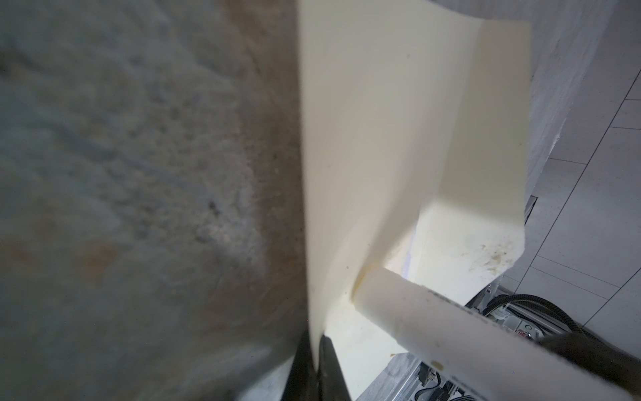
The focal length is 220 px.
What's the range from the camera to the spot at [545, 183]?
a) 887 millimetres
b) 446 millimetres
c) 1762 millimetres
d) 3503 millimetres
b)

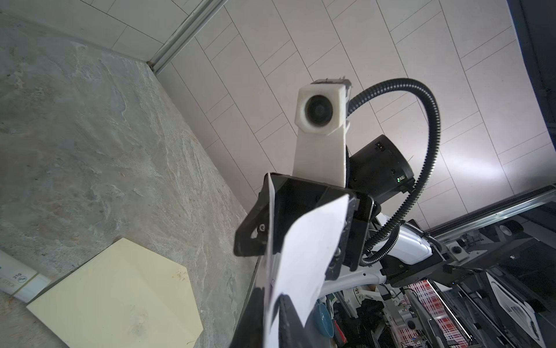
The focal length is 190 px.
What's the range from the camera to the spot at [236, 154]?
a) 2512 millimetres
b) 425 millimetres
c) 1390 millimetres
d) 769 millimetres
d)

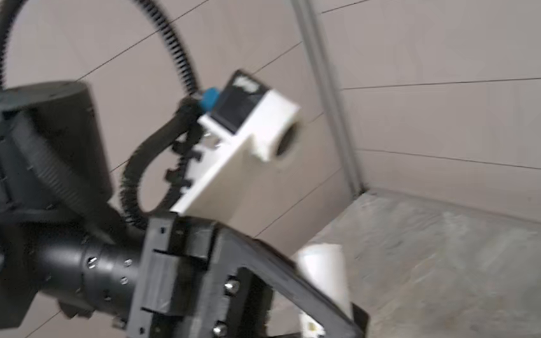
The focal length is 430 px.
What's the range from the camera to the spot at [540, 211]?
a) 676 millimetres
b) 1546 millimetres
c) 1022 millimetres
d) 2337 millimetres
a)

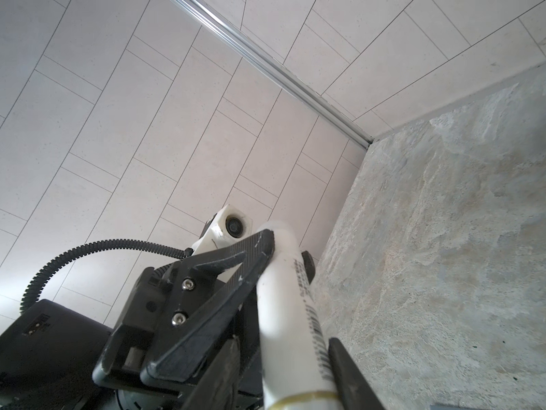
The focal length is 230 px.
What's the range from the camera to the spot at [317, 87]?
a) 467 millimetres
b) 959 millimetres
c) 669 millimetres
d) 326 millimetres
c)

